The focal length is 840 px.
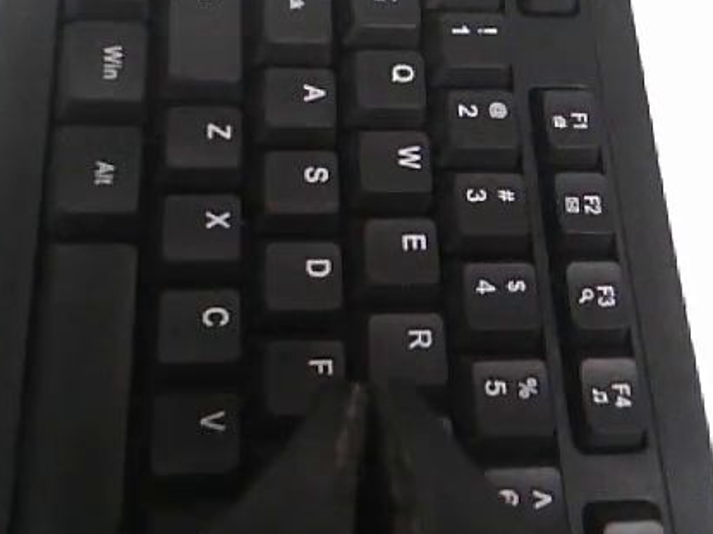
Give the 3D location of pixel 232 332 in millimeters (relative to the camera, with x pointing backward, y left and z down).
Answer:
(-154, 22, 12)

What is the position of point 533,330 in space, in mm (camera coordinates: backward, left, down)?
(-161, -34, 12)

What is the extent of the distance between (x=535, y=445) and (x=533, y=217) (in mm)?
46

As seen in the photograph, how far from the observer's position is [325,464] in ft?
0.29

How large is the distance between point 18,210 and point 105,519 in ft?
0.20

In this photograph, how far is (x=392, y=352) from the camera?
0.512 ft

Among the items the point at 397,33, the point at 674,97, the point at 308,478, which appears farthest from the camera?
the point at 674,97

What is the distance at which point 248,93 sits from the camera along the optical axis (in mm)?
173

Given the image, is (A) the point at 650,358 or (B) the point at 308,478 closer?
(B) the point at 308,478

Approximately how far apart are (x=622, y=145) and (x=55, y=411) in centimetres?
12.3

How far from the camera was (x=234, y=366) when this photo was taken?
153mm

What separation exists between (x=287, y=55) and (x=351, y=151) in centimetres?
2.5

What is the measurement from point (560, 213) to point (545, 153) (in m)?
0.01

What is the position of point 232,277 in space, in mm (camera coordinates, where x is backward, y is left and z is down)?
(-159, 23, 2)

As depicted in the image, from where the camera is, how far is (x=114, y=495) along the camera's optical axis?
143 mm

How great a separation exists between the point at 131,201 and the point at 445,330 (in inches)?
2.54

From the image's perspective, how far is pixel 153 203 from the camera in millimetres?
162

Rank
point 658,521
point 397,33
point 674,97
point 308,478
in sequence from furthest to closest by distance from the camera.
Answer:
1. point 674,97
2. point 397,33
3. point 658,521
4. point 308,478

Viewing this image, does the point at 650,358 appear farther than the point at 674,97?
No

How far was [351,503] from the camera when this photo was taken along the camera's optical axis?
8.3 cm

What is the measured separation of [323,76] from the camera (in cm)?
17.3

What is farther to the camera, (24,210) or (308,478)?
(24,210)

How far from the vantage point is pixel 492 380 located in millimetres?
156
